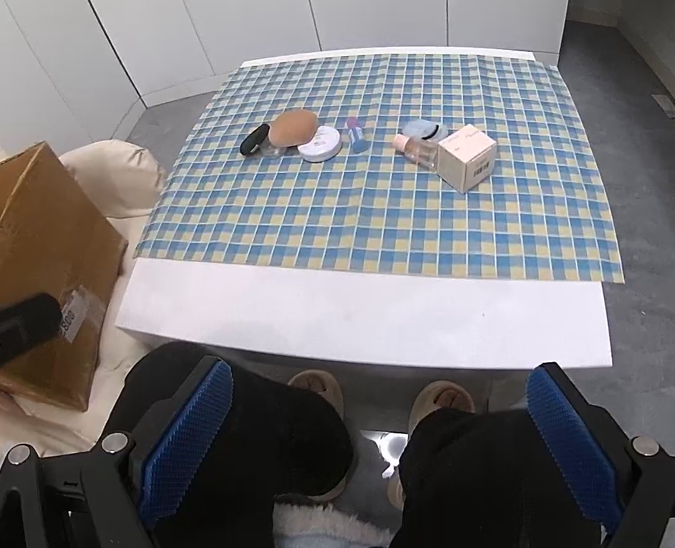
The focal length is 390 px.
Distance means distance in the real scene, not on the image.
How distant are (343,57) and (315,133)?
233mm

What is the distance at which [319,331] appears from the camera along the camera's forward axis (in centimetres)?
36.4

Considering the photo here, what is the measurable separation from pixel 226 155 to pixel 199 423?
1.600ft

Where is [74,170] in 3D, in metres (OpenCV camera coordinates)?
(-0.433, -0.160, 0.504)

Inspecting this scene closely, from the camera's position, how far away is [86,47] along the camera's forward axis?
3.611 ft

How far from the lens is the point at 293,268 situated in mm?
402

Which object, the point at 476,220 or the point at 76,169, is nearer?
the point at 476,220

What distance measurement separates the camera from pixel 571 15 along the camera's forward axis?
135.3cm

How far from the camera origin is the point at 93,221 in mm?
455

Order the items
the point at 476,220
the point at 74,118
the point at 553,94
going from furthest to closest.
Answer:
the point at 74,118
the point at 553,94
the point at 476,220

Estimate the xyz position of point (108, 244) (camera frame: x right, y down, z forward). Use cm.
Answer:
(-33.6, -4.0, 49.0)

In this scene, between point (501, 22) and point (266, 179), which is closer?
point (266, 179)

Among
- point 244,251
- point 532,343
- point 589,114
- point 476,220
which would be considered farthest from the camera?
point 589,114

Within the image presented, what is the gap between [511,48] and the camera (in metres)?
1.132

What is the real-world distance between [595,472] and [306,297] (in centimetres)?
33.2

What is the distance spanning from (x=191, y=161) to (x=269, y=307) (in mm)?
285

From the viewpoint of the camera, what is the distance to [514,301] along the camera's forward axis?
33.7 centimetres

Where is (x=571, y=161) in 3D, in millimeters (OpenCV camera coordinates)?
(289, -140, 402)

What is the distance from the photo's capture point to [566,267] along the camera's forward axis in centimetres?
34.0

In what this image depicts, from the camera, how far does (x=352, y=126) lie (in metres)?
0.481

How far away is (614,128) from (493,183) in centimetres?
101.3

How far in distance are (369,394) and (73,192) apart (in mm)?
652

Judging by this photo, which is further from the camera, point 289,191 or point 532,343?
point 289,191
